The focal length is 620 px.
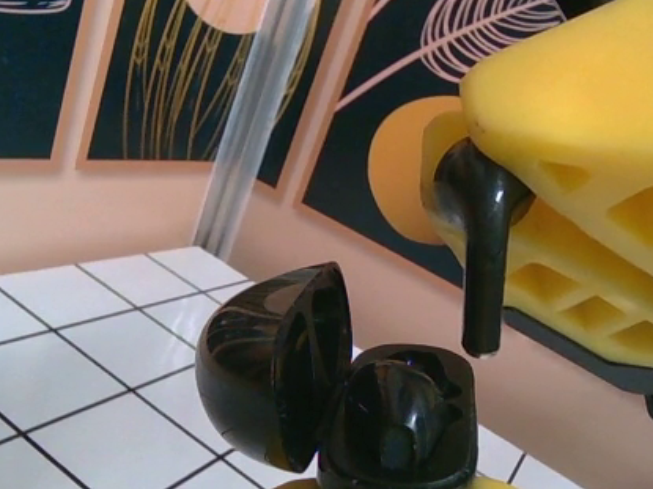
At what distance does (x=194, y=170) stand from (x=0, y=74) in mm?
292

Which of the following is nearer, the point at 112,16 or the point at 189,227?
the point at 112,16

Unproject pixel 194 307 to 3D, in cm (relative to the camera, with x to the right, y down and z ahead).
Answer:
(-14.5, 7.0, 69.7)

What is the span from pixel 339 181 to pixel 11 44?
392 millimetres

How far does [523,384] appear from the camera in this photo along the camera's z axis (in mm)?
718

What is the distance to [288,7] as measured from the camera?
79.8 cm

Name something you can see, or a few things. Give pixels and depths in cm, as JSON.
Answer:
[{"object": "earbud", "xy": [486, 250], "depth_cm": 8.5}, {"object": "case", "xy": [394, 450], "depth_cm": 7.3}]

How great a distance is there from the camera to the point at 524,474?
617mm

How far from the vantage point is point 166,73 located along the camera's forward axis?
0.708 meters

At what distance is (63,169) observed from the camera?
0.648m

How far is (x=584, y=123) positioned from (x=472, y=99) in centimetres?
1.5

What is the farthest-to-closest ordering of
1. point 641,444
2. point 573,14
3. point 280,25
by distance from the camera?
point 280,25 → point 641,444 → point 573,14

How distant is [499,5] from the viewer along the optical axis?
2.280 ft

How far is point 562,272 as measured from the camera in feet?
0.337

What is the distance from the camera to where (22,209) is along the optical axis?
2.057ft

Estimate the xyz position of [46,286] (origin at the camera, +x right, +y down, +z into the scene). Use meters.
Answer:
(-0.274, 0.043, 0.630)

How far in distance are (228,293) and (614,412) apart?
472mm

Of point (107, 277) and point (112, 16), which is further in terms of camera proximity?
point (107, 277)
